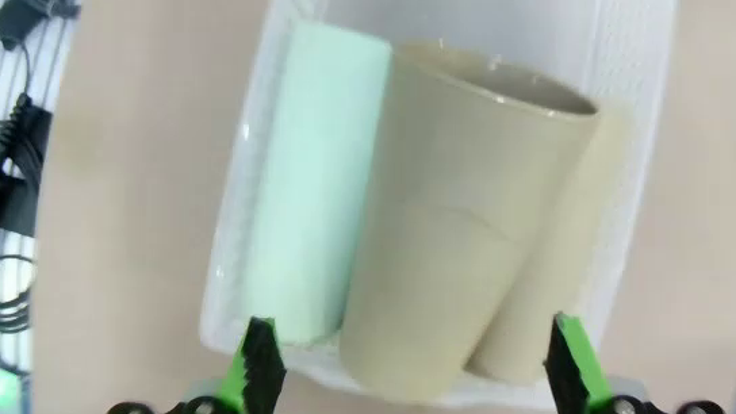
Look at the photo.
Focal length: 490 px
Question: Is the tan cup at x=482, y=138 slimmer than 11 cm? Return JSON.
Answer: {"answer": true}

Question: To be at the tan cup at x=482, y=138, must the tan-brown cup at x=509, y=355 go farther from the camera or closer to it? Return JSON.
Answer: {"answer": "closer"}

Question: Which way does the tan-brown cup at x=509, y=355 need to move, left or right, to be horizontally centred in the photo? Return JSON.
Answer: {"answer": "left"}

